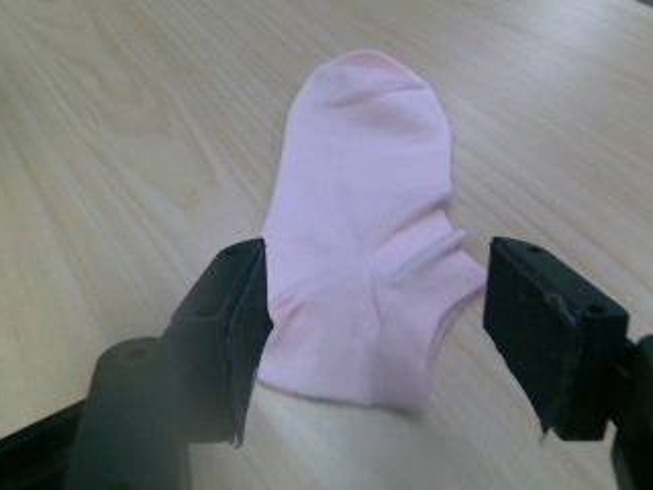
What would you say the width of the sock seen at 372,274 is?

About 0.084m, judging by the image.

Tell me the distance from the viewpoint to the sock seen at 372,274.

0.176m, roughly.

